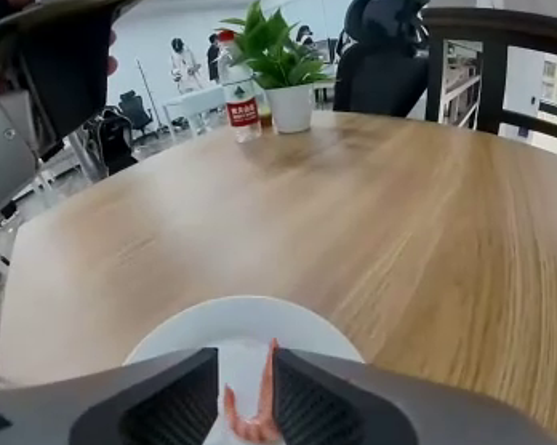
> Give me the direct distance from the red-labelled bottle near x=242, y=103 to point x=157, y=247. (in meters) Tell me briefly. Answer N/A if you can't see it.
Looks like 0.36m.
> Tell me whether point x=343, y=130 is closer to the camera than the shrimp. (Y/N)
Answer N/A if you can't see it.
N
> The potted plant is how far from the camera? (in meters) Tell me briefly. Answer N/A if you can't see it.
Close to 0.44m.
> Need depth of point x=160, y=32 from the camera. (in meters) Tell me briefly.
Depth: 4.13m.
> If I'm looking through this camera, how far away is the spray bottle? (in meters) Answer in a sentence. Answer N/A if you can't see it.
N/A
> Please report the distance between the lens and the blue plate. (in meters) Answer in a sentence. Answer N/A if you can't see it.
N/A
